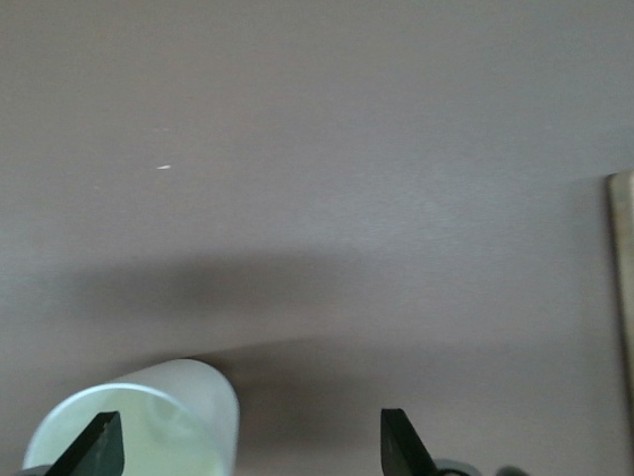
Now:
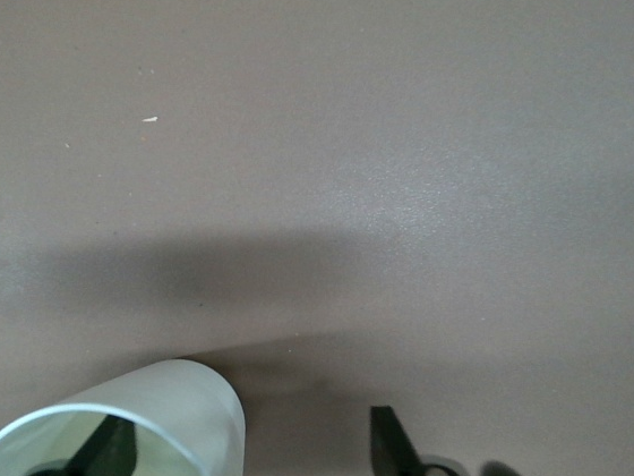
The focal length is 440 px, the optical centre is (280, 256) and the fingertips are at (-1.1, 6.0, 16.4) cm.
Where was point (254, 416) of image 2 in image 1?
[248, 406]
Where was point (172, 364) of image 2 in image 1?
[180, 363]
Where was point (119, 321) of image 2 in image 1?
[137, 328]
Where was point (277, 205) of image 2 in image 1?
[265, 235]
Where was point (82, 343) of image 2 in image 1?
[106, 346]
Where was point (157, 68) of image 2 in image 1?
[169, 127]
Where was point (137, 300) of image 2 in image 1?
[152, 311]
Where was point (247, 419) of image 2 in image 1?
[243, 408]
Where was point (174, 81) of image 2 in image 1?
[183, 137]
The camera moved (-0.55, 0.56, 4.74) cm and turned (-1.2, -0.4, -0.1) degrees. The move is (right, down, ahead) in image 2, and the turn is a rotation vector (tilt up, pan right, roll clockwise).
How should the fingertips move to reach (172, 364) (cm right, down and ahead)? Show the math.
Match in image 1: (180, 363)
Lens distortion: small, but the point shifts too little to triangulate reliably
Depth ~ 17.8 cm
Right of the camera = (x - centre x) * depth / focal length = (172 - 280) * 17.8 / 440 = -4.4 cm
Down from the camera = (y - centre y) * depth / focal length = (364 - 256) * 17.8 / 440 = 4.4 cm
From the fingertips = (right, down, depth) - fingertips = (-4.4, 4.4, 17.8) - (-1.1, 6.0, 16.4) = (-3.3, -1.6, 1.4) cm
Between the fingers? no
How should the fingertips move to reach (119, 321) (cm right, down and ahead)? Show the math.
Match in image 1: (137, 328)
Lens distortion: small
Corrected for the turn = (137, 328) rotated by (1.2, 0.4, 0.1) degrees = (141, 318)
Disparity in x = 141 - 119 = 22 px
Pixels from centre = 141 - 280 = -139 px
Depth = (focal length * move right - pixels from centre * move ahead) / disparity = (440 * (-0.55) - (-139) * 4.74) / 22 = (-242 - (-658.86)) / 22 = 416.86 / 22 = 18.9 cm
Right of the camera = (x - centre x) * depth / focal length = (119 - 280) * 18.9 / 440 = -6.9 cm
Down from the camera = (y - centre y) * depth / focal length = (321 - 256) * 18.9 / 440 = 2.8 cm
From the fingertips = (right, down, depth) - fingertips = (-6.9, 2.8, 18.9) - (-1.1, 6.0, 16.4) = (-5.8, -3.2, 2.5) cm
Between the fingers? no
